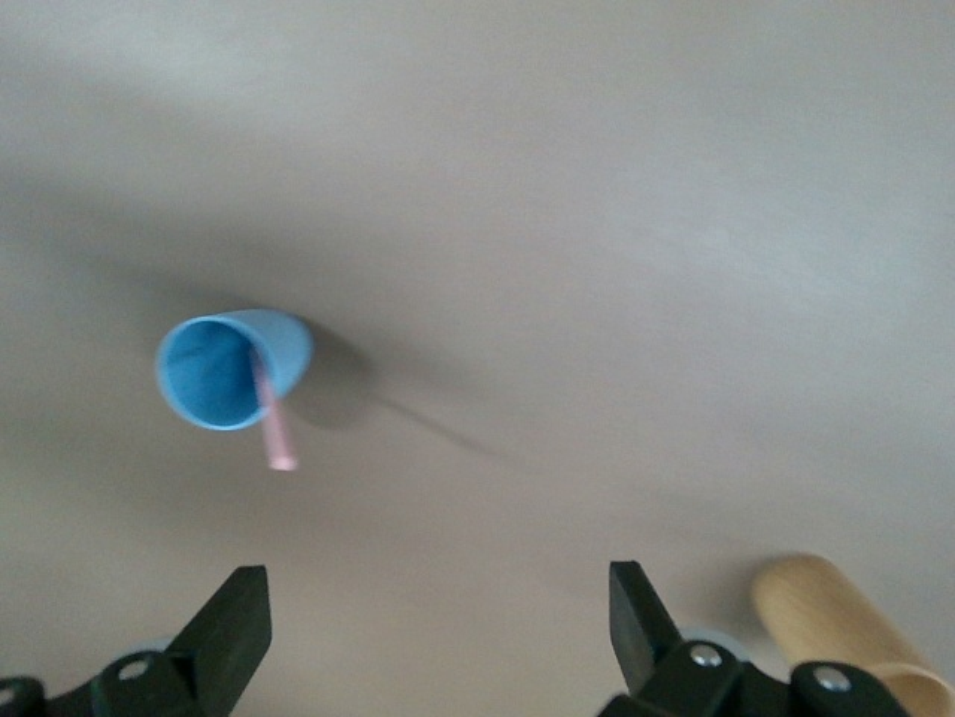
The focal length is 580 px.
What are the camera-frame x, y, z coordinates of the blue cup, in centimeters? The axes are x forward, y left, z up.
Answer:
(41.5, 20.0, -0.1)
